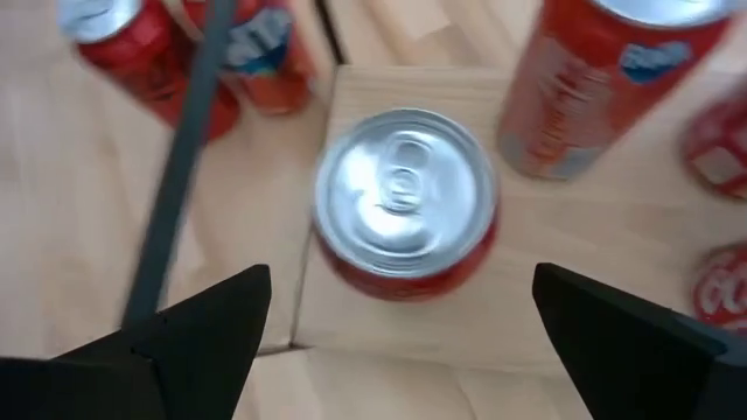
Prompt: Suppose the red can at pixel (x=719, y=291) is pushed on its right side, camera view. Does it slide toward the red canned beverage at pixel (x=133, y=42)?
Response: yes

Prompt: After a pan to centre the red canned beverage at pixel (x=133, y=42) that goes twice as far as needed, on which side of centre does the red canned beverage at pixel (x=133, y=42) end up, right or left?
Response: right

Prompt: One statement says the red can at pixel (x=719, y=291) is right of the image centre; another says it is left. Which should be accepted, the first or the second?
Response: the first

